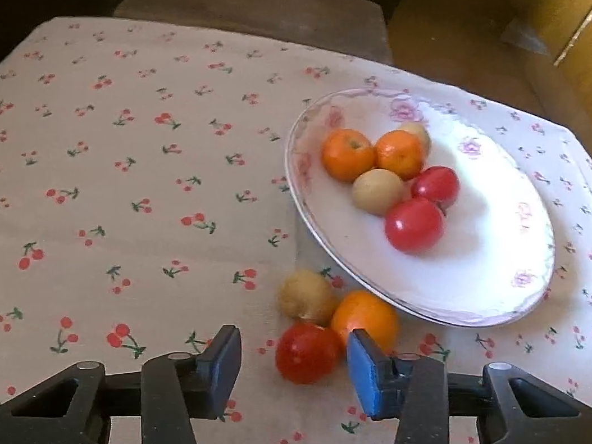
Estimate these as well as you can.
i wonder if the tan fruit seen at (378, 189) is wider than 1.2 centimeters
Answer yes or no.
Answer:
Yes
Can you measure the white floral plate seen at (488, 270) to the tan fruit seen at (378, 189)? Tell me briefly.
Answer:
Just about 8.9 centimeters.
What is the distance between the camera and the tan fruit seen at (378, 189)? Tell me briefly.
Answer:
Looks like 23.9 centimeters.
